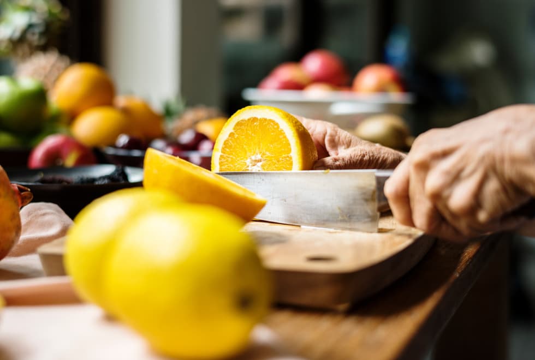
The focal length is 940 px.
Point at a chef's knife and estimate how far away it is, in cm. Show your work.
Pixel: (319, 197)
Endpoints: (218, 173), (386, 202)
Apparent size = sqrt((386 - 218)^2 + (202 - 173)^2) = 170 px
Actual size: about 12.6 cm
Depth = focal length * actual size / apparent size = 940 * 12.6 / 170 = 69.7 cm
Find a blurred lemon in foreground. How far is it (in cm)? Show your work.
Pixel: (103, 235)
Endpoints: (73, 281), (137, 187)
Apparent size = sqrt((137 - 73)^2 + (281 - 187)^2) = 114 px
Actual size: about 6.4 cm
Depth = focal length * actual size / apparent size = 940 * 6.4 / 114 = 52.8 cm
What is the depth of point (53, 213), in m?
0.722
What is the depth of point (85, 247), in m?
0.520
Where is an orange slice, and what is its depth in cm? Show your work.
Pixel: (198, 185)
Endpoints: (144, 163), (261, 209)
Apparent size = sqrt((261 - 144)^2 + (209 - 163)^2) = 126 px
Actual size: about 8.9 cm
Depth = focal length * actual size / apparent size = 940 * 8.9 / 126 = 66.4 cm
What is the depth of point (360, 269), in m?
0.585
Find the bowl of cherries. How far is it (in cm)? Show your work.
Pixel: (171, 146)
Endpoints: (101, 151), (212, 147)
Apparent size = sqrt((212 - 101)^2 + (151 - 147)^2) = 111 px
Actual size: about 11.7 cm
Depth = focal length * actual size / apparent size = 940 * 11.7 / 111 = 99.1 cm
